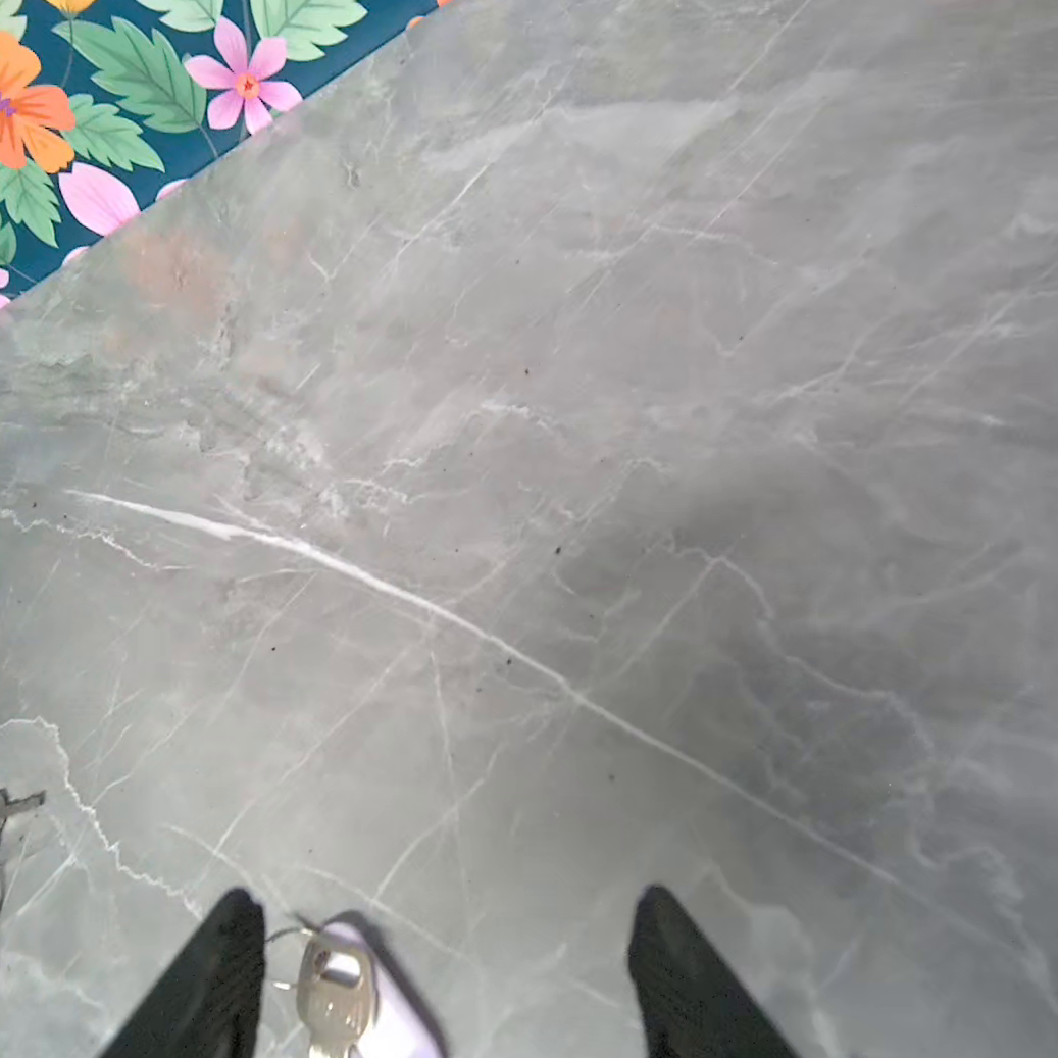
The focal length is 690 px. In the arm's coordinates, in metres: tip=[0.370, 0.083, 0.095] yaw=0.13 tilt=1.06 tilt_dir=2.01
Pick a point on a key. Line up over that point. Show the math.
Key: pixel (336, 968)
Spot straight below the gripper: (605, 926)
Error right in the image ≈ -0.072 m
Error up in the image ≈ -0.008 m
Image right, in the arm's axes = (cos(yaw), sin(yaw)) = (cos(0.13), sin(0.13)) = (0.992, 0.130)
Image up, in the arm's axes = (-sin(yaw), cos(yaw)) = (-0.130, 0.992)
Move = error right × image right + error up × image up = -0.072 × (0.992, 0.130) + (-0.008) × (-0.130, 0.992) = (-0.070, -0.017) m
New position = tip + move = (0.370, 0.083) + (-0.070, -0.017) = (0.300, 0.066) m
Distance to move = √((-0.070)² + (-0.017)²) = 0.072 m
Already lined up (within 0.02 m)? 0.072 ≥ 0.02, so no
